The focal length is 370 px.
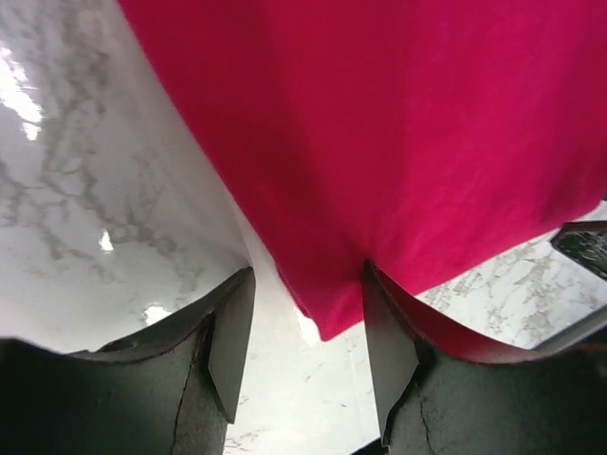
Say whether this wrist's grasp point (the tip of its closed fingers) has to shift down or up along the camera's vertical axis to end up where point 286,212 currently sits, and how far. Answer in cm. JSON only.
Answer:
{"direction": "up", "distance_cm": 2.4}

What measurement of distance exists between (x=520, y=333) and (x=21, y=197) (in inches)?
13.26

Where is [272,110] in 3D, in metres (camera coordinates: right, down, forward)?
(-0.011, -0.037, 0.115)

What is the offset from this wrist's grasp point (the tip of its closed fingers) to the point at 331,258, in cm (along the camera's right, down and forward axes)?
(1.1, -0.7, 0.1)

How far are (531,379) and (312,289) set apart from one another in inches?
4.56

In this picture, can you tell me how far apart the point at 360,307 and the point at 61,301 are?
117 millimetres

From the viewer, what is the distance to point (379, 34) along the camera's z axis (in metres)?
0.116

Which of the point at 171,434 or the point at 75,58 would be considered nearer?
the point at 171,434

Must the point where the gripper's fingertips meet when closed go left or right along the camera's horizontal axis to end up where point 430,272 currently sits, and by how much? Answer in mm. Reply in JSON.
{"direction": "right", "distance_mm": 60}

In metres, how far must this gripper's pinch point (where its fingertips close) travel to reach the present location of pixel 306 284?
0.005

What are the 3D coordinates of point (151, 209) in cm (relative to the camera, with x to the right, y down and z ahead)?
(-5.1, -0.6, 12.1)

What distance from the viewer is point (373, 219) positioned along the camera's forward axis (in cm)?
15.0

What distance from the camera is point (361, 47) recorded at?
0.381 feet

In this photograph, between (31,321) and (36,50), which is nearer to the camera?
(36,50)

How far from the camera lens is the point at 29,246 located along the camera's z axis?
111 mm

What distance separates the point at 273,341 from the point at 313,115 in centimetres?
11.0

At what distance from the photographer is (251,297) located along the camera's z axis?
0.142m

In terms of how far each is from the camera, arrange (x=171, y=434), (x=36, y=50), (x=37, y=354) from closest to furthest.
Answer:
(x=37, y=354)
(x=171, y=434)
(x=36, y=50)

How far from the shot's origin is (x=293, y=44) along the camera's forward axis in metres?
0.108

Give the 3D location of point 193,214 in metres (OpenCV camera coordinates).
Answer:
(-0.040, -0.005, 0.128)

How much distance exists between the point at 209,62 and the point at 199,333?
72mm

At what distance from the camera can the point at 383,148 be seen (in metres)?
0.138

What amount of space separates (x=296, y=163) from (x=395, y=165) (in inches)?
1.62

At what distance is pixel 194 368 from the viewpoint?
0.075m

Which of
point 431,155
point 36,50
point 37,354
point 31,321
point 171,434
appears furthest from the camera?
point 431,155

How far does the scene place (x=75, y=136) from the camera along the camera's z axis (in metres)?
0.101

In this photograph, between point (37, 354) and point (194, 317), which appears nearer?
point (37, 354)
